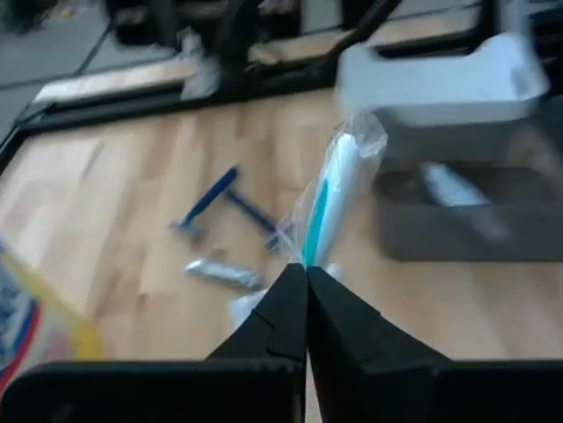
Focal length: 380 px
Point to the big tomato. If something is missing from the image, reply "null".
null

Which is farther away in this picture, the wrapped toothbrush or point (263, 69)? If something is missing from the image, reply "null".
point (263, 69)

Do you have the teal-handled toothbrush in sight?
yep

